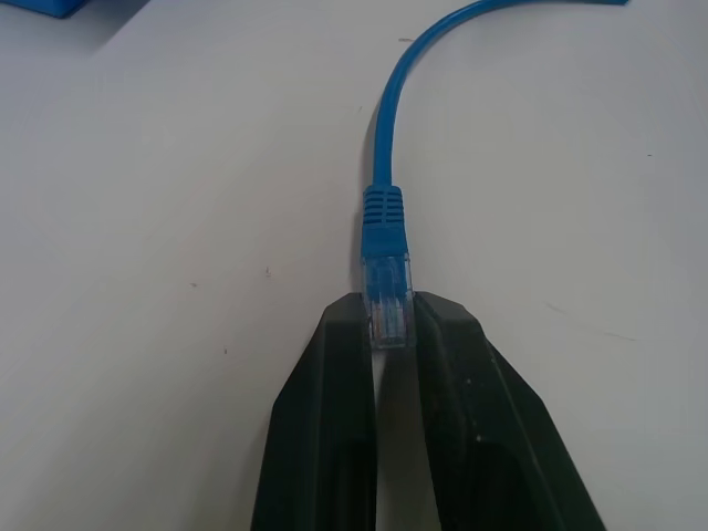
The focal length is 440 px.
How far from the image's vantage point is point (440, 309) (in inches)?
3.31

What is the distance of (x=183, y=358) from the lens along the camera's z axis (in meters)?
0.095

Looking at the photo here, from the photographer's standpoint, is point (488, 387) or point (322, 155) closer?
point (488, 387)

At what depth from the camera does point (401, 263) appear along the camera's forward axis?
0.097 meters

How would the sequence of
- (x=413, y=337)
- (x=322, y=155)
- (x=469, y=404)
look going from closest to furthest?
(x=469, y=404), (x=413, y=337), (x=322, y=155)

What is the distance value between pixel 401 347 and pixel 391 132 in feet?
0.216

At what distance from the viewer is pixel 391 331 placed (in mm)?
93

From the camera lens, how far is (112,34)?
0.160 m

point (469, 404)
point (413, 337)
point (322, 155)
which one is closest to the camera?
point (469, 404)

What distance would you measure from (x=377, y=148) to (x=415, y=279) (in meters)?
0.041

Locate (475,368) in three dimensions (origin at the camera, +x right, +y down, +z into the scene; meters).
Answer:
(0.019, 0.016, 0.068)

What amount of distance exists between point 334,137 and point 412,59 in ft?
0.148

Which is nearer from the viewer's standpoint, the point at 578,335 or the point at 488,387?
the point at 488,387

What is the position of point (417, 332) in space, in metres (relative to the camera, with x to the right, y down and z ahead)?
(0.012, 0.013, 0.086)

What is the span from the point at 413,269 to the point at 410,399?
0.033 metres

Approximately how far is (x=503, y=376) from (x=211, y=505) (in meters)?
0.058

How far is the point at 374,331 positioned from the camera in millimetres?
93

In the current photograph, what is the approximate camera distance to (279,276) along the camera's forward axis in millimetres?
107

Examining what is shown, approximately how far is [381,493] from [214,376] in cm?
4.2

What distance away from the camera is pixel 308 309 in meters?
0.102

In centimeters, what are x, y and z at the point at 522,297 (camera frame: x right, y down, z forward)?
(4.2, 0.7, 10.8)

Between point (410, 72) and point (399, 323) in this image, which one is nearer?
point (399, 323)

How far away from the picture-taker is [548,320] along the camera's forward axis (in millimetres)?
106
